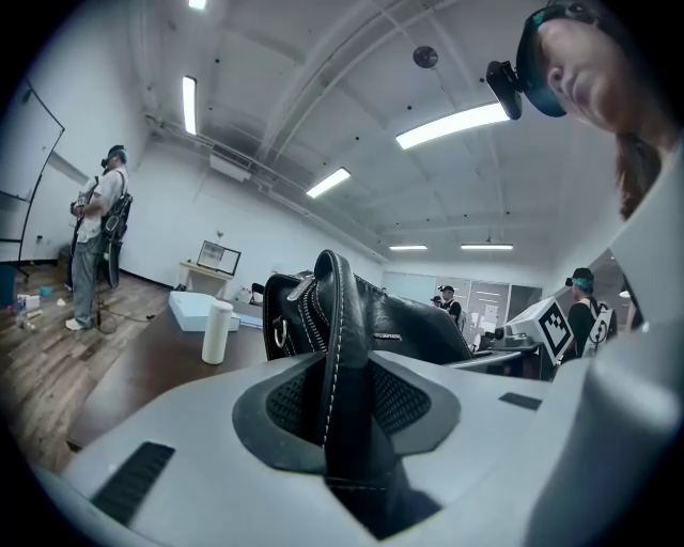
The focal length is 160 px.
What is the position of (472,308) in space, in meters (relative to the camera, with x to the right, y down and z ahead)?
(3.706, 1.047, 3.843)

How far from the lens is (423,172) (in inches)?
109.87

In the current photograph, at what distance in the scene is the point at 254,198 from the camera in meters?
3.571

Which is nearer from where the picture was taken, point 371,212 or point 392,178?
point 392,178

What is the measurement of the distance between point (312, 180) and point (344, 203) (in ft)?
4.130

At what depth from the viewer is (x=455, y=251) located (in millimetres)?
4673

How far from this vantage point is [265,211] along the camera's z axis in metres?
3.779

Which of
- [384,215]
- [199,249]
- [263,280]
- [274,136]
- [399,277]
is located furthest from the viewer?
[399,277]

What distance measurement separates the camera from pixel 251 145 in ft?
8.981

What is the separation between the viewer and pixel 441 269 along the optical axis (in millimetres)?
4857

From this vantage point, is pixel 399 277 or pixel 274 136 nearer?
pixel 274 136

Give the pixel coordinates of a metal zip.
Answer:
[305, 306]

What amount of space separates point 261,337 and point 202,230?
3755 mm

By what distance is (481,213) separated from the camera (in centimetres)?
321.0

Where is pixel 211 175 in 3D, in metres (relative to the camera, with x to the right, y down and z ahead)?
(-3.127, -2.277, 2.837)

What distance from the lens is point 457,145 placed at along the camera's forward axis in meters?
1.924

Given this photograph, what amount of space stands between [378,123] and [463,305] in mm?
4923

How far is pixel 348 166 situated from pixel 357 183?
585mm
